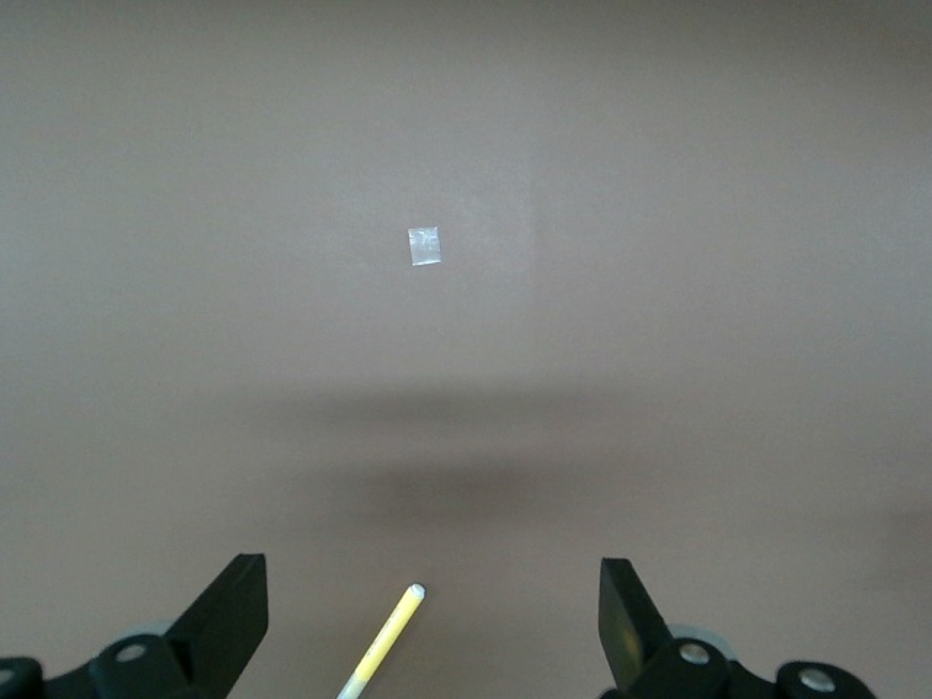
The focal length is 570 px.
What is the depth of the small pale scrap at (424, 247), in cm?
47.8
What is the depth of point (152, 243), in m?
0.461
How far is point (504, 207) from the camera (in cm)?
46.5
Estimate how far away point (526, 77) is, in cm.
45.3
